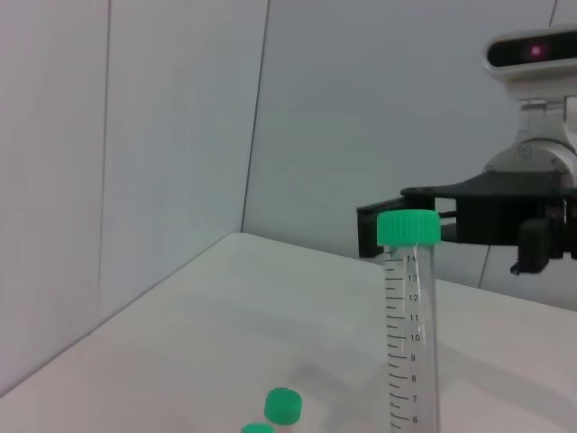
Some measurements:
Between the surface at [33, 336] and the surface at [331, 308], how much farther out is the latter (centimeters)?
20.6 cm

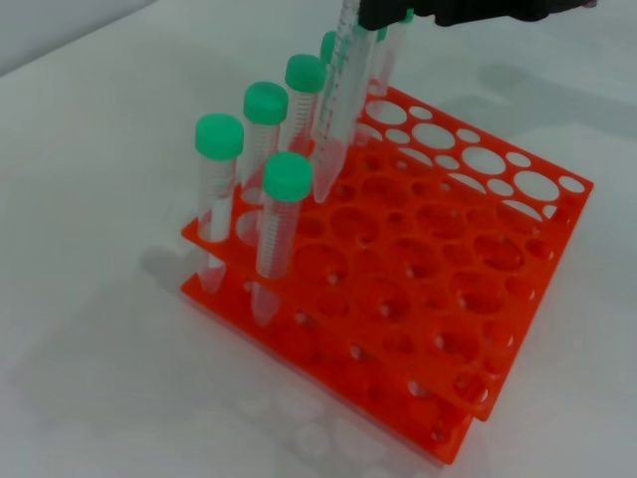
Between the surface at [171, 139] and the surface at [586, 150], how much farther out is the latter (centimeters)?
8.1 cm

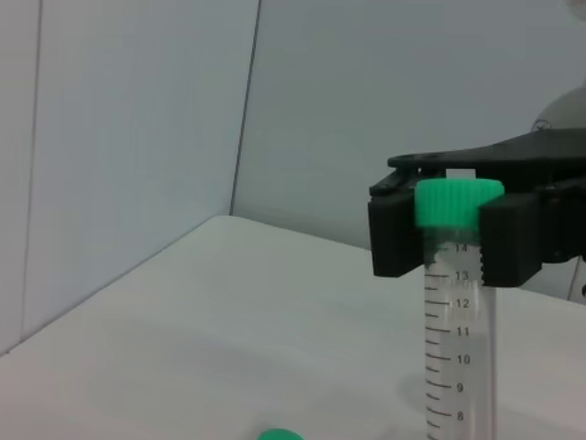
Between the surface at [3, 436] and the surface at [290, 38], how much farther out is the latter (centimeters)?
34.7 cm

